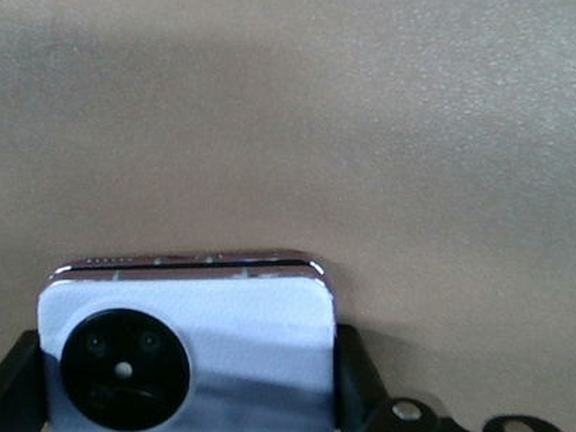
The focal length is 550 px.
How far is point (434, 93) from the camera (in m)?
0.140
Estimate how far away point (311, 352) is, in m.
0.137
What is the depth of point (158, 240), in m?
0.150
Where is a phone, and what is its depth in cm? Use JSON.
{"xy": [191, 362], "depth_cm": 13.8}
